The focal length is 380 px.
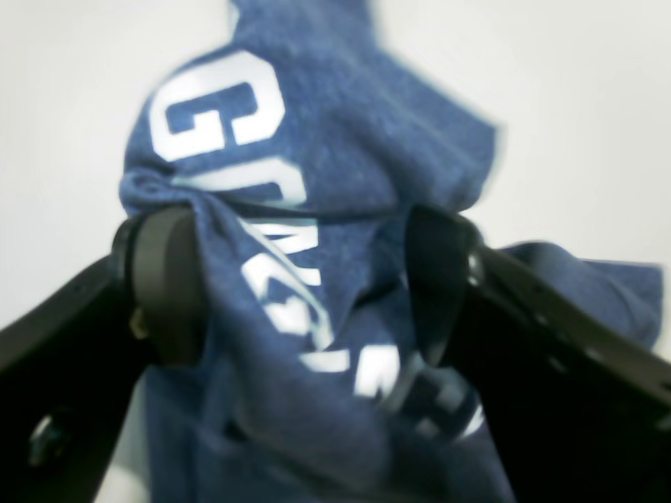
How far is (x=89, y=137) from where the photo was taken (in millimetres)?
197

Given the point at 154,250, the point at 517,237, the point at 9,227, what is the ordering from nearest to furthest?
the point at 154,250, the point at 9,227, the point at 517,237

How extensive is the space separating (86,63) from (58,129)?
3.8cm

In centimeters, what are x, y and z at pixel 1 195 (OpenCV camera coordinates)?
(-16.6, -2.8, 18.6)

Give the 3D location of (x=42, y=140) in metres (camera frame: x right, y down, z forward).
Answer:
(-0.149, -0.057, 0.192)

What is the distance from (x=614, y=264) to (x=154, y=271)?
29.5 cm

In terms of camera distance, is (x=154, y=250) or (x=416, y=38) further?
(x=416, y=38)

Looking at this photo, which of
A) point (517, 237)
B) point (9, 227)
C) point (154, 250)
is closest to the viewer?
point (154, 250)

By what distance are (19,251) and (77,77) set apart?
0.094 m

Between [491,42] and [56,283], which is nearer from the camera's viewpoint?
[56,283]

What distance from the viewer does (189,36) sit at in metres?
0.212

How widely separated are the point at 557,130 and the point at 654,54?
0.119m

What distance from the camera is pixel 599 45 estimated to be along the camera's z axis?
28.5 cm

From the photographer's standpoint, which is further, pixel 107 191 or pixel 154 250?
pixel 107 191

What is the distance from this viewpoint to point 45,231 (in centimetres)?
19.0

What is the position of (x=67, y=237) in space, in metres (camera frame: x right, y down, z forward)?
(-0.136, -0.007, 0.192)

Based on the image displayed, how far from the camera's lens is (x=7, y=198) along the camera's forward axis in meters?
0.186

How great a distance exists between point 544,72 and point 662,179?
0.123m

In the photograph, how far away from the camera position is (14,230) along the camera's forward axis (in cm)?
18.6

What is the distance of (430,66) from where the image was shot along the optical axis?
24.9 cm

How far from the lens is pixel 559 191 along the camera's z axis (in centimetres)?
26.6

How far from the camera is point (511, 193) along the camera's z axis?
10.12 inches

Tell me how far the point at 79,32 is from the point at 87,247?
0.114 meters
